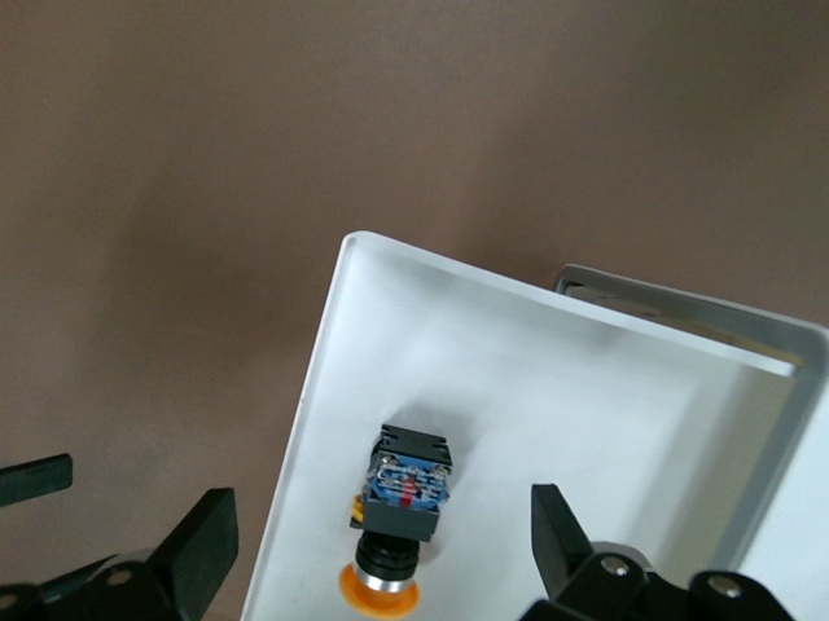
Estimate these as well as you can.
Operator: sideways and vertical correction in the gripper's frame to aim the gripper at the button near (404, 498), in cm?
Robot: 0.6 centimetres to the right; 2.9 centimetres down
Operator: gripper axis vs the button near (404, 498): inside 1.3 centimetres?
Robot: Nope
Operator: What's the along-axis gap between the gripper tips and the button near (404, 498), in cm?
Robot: 5.4 centimetres
